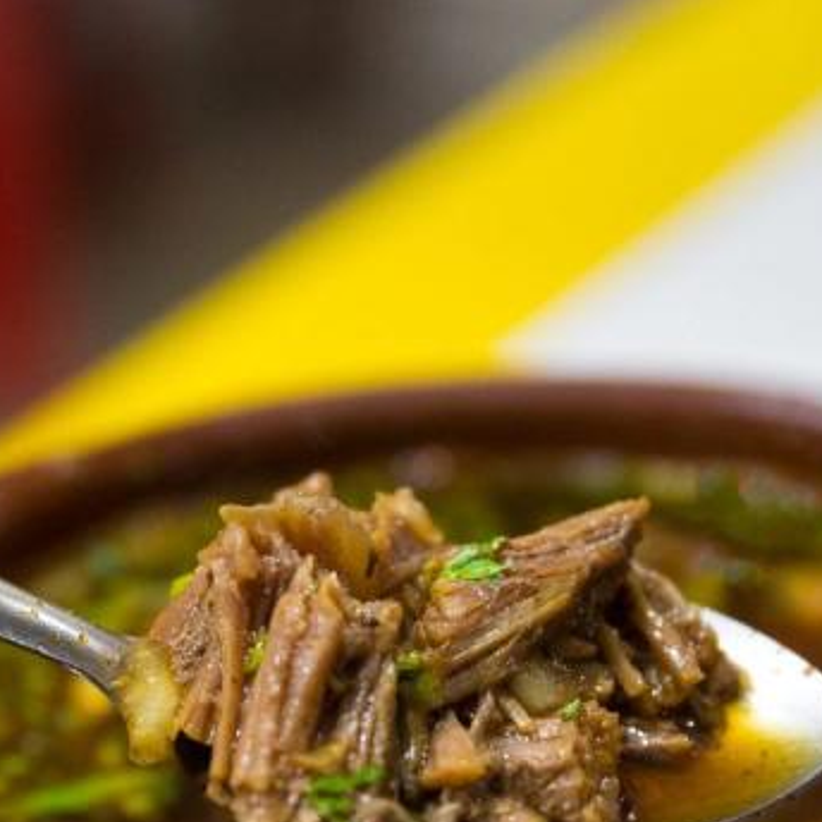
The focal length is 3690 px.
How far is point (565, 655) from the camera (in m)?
0.335
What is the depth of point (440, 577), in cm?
33.4
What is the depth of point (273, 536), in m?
0.329
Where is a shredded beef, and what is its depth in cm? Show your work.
Pixel: (433, 677)
Endpoints: (161, 658), (734, 691)
Span in the image = sqrt((734 - 161)^2 + (691 - 658)^2) = 574 px
Physical span ≈ 5.1 cm
Distance = focal length * physical span / span in the image = 3690 * 5.1 / 574 = 32.8 cm
